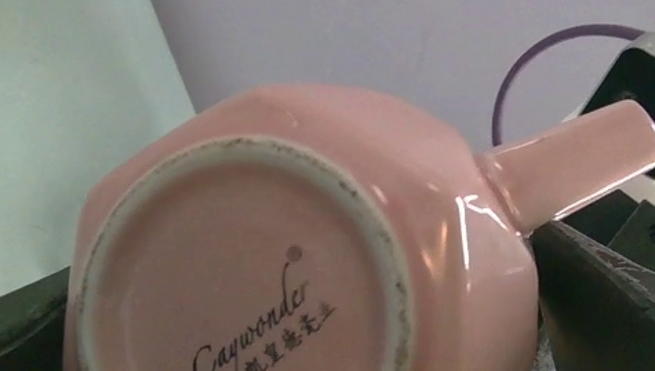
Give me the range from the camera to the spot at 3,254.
461 millimeters
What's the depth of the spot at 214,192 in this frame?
83 millimeters
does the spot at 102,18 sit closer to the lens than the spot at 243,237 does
No
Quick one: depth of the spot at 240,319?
82 millimeters
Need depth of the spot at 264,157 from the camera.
80 millimeters
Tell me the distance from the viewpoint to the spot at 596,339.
108 millimeters
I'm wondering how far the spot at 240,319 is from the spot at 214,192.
18 millimeters
